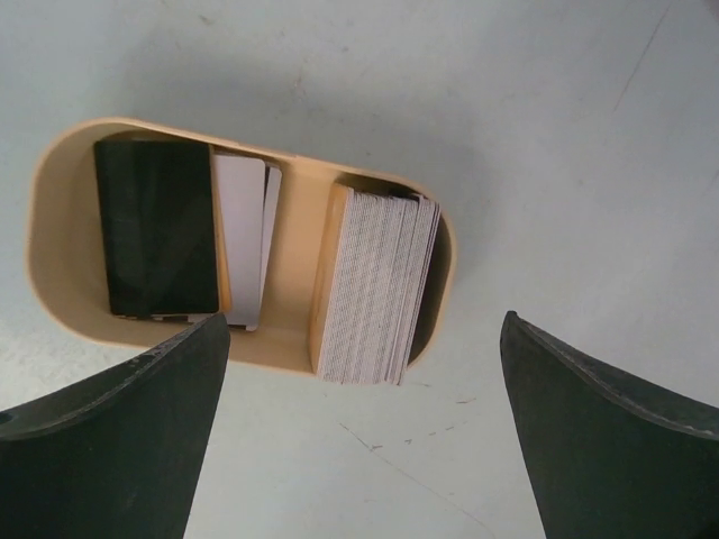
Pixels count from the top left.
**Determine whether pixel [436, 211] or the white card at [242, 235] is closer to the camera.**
pixel [436, 211]

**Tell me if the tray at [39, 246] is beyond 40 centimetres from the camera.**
no

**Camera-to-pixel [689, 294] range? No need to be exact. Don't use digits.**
twenty-nine centimetres

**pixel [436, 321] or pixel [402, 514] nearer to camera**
pixel [436, 321]

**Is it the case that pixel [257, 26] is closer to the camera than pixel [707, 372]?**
yes

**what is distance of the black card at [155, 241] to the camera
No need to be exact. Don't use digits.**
twenty-four centimetres

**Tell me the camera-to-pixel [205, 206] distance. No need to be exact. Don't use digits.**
twenty-four centimetres

